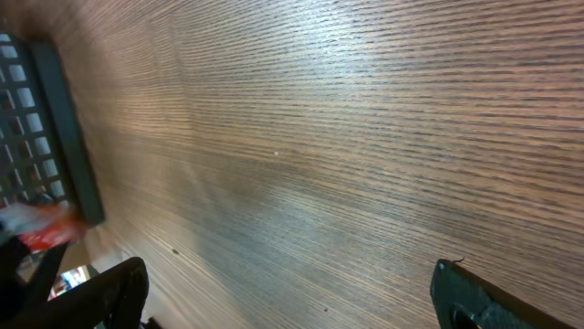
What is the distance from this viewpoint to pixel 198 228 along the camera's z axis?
0.936 feet

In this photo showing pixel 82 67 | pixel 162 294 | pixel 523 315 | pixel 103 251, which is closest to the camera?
pixel 523 315

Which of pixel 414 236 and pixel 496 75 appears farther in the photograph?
pixel 414 236

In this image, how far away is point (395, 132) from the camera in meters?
0.128

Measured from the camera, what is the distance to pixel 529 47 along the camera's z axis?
0.091 m

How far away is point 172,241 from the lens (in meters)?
0.342

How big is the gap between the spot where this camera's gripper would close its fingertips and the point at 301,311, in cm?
13.8

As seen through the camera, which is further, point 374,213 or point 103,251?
point 103,251

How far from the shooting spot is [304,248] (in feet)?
0.624

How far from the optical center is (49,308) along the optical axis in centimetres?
6.2

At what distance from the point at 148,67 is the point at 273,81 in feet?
0.496

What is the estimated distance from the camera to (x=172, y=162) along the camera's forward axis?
0.281 metres

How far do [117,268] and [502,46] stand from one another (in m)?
0.136

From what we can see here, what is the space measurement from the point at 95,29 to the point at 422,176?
0.353 m

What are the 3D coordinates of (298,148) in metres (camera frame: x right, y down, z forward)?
(0.005, -0.009, 0.168)

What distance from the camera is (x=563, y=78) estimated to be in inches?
3.47

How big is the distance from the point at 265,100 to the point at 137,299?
0.120 metres

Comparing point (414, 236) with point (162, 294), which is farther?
point (162, 294)

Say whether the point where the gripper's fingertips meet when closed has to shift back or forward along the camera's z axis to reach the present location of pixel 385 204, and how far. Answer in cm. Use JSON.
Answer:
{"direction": "forward", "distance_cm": 4.6}

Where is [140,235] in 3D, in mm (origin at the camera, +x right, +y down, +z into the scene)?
(-212, 101, 419)

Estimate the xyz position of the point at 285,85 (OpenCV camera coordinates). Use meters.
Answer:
(-0.002, -0.043, 0.161)

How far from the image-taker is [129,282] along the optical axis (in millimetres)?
85

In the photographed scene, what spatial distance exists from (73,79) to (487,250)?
506mm

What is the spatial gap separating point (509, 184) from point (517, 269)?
1.35 inches

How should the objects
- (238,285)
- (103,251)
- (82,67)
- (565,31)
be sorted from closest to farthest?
(565,31) → (238,285) → (82,67) → (103,251)

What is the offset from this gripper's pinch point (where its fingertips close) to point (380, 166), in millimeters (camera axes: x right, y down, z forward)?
(43, -34, 42)

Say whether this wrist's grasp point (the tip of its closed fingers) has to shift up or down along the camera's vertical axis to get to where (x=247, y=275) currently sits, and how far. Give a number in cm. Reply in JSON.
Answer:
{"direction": "down", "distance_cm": 5.9}
